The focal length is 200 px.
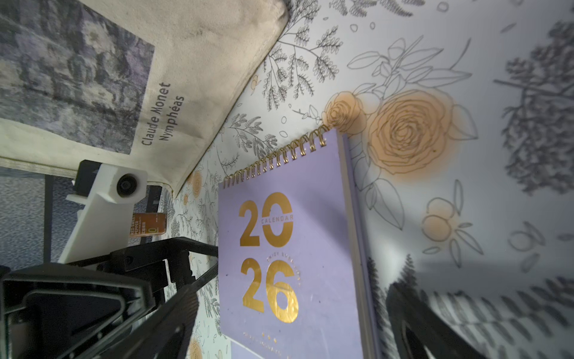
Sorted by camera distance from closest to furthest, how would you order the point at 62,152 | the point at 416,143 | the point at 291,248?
1. the point at 416,143
2. the point at 291,248
3. the point at 62,152

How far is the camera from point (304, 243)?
4.84 inches

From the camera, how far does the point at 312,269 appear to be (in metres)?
0.117

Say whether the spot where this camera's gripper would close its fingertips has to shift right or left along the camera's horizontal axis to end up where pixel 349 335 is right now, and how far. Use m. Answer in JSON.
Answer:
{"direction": "right", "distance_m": 0.028}

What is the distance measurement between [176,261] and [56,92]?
20.1 centimetres

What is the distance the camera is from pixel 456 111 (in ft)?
0.281

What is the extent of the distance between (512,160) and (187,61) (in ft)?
0.819

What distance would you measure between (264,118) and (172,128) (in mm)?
151

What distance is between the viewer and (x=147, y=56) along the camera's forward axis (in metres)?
0.193

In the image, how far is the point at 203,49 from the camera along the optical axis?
19.7cm

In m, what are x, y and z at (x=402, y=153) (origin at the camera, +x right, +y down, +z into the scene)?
(0.056, -0.013, 0.100)

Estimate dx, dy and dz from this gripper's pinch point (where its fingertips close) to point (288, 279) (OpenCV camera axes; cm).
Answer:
(-0.1, 0.9, 3.4)

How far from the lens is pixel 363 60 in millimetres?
119

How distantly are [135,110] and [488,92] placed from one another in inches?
12.05

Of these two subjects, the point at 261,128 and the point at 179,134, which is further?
the point at 179,134

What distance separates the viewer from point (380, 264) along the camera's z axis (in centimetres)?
10.4

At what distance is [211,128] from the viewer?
0.894 feet

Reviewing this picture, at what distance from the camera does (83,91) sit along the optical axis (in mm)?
208

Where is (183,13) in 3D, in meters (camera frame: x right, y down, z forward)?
(-0.092, -0.135, 0.173)

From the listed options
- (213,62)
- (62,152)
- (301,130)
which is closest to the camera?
(301,130)

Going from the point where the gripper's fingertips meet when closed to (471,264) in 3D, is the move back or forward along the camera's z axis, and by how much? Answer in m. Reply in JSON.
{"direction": "back", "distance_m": 0.017}

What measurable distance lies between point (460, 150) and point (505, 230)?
3.1 cm

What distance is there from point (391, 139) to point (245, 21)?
0.560 ft

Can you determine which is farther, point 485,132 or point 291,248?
point 291,248

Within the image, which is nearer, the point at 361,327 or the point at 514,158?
the point at 514,158

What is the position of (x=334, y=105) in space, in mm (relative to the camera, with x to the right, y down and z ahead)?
(30, -46, 132)

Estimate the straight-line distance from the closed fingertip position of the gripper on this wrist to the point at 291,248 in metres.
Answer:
0.036
